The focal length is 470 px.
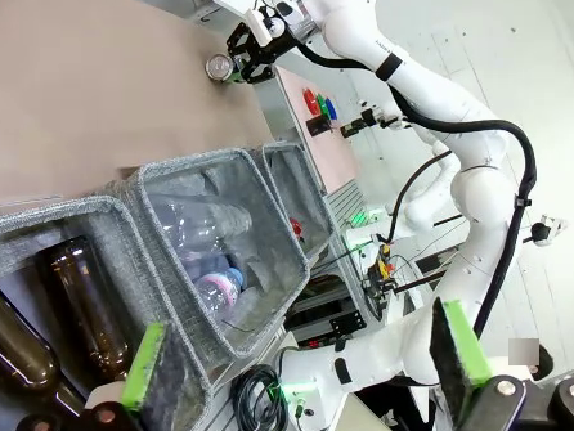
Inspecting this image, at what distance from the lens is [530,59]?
291.6cm

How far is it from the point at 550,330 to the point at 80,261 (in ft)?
11.754

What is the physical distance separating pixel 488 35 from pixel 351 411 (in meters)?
2.873

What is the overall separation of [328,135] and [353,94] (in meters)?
1.033

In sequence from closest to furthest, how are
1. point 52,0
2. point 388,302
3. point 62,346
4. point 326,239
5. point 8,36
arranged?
point 62,346
point 8,36
point 52,0
point 326,239
point 388,302

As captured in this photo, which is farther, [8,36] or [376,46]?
[376,46]

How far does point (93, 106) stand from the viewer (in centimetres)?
53.0

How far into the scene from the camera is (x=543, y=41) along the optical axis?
286.5 centimetres

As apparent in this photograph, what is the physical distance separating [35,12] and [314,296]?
7.102 ft

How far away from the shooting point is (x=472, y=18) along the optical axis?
300.2 centimetres

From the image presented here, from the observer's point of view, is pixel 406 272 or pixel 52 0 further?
pixel 406 272

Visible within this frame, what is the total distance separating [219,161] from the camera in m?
0.643

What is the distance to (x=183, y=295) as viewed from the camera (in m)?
0.430

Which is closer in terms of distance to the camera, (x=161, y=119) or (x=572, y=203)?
(x=161, y=119)

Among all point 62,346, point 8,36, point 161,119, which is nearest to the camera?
point 62,346

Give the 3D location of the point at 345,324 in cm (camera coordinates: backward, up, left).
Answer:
(-230.3, -55.3, -29.5)

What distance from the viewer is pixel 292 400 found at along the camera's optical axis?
37.28 inches

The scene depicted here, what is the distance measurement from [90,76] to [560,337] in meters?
3.622

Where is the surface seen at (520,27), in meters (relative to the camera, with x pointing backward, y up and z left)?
(-2.903, 1.349, -1.699)

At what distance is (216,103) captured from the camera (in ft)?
2.911

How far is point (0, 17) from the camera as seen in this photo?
411mm

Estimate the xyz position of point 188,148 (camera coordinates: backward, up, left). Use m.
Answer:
(-0.726, 0.106, 0.156)

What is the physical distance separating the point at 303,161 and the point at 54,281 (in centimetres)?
72.8
